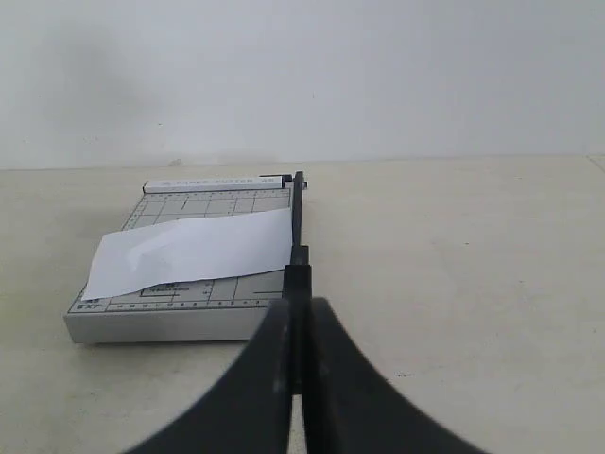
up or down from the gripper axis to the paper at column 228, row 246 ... Down
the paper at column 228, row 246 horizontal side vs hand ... Left
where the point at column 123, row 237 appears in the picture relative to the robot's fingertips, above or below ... Above
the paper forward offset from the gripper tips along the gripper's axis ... 29.8 cm
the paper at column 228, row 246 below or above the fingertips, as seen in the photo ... Above
